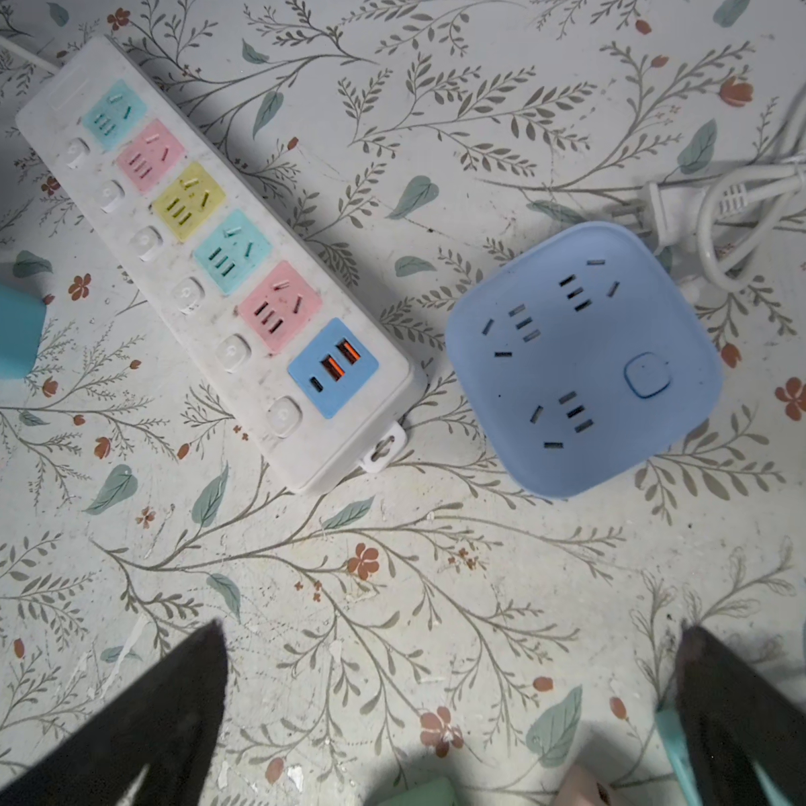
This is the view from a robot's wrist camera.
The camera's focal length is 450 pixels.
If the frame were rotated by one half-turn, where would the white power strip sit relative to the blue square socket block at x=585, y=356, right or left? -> right
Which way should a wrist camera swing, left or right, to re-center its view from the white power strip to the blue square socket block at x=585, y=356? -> right
